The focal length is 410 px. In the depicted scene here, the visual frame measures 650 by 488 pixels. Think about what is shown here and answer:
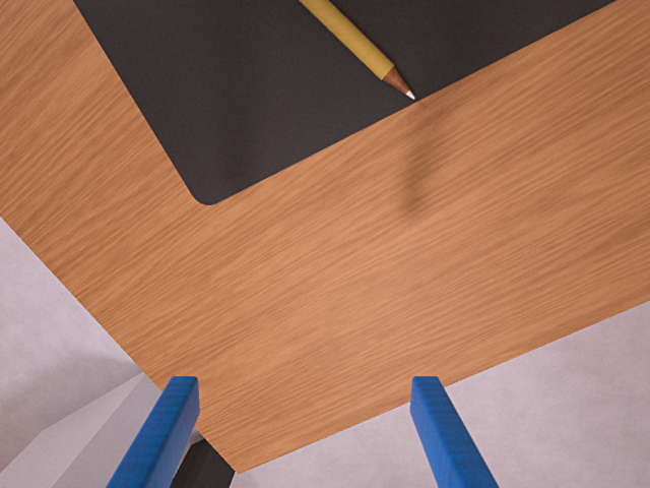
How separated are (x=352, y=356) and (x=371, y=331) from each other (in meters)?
0.02

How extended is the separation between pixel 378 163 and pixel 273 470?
148.7cm

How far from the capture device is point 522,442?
1.24 meters

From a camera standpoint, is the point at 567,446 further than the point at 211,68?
Yes

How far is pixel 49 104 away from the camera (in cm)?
21.8

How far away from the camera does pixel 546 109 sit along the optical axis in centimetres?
18.7

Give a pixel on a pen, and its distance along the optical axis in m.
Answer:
[356, 43], 0.180 m

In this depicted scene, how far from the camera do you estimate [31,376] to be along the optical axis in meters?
1.41

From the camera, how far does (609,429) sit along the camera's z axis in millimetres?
1177

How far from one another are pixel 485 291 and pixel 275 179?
5.11 inches

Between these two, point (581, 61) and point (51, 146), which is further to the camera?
point (51, 146)

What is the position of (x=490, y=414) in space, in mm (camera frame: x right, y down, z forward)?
(493, 509, 1214)

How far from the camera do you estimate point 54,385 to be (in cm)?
141.5

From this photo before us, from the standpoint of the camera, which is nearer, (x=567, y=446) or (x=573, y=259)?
(x=573, y=259)

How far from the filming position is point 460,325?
0.23 m

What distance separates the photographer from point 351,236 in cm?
22.2

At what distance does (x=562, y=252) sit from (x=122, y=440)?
1257mm

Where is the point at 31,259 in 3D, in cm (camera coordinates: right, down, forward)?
(-89.0, 4.8, 123.4)
